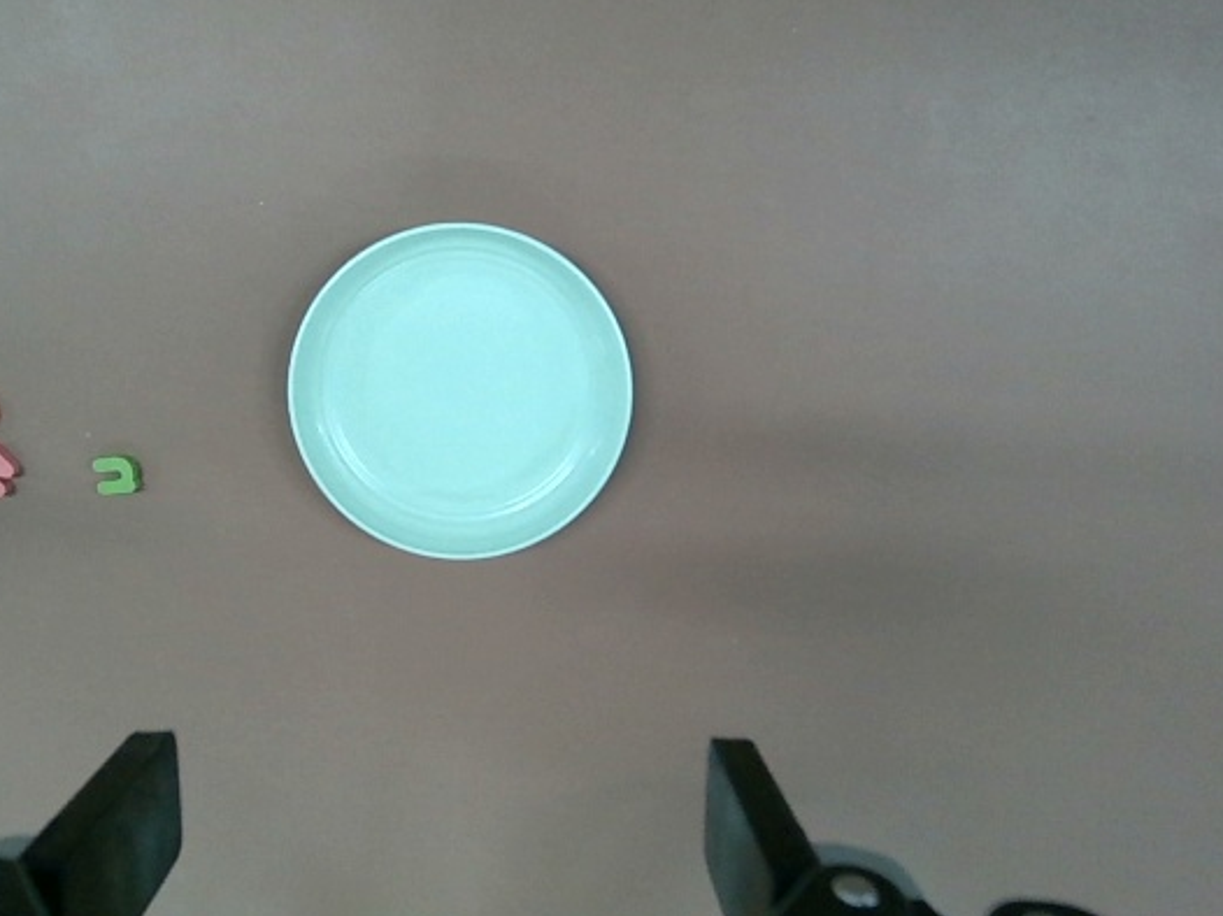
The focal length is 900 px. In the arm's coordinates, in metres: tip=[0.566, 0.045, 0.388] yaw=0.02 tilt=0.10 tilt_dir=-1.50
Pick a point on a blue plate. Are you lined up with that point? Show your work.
Blue plate: at (461, 380)
Going straight down, the gripper lands at: (482, 395)
Gap right in the picture ≈ -0.013 m
Gap up in the picture ≈ 0.009 m
Picture right, in the arm's axes = (cos(yaw), sin(yaw)) = (cos(0.02), sin(0.02)) = (1.000, 0.020)
Picture up, in the arm's axes = (-sin(yaw), cos(yaw)) = (-0.020, 1.000)
Move = gap right × picture right + gap up × picture up = -0.013 × (1.000, 0.020) + 0.009 × (-0.020, 1.000) = (-0.013, 0.009) m
Target = tip + move = (0.566, 0.045) + (-0.013, 0.009) = (0.553, 0.054) m
Distance to move = √((-0.013)² + 0.009²) = 0.016 m
Lined up (within 0.02 m)? 0.016 < 0.02, so yes
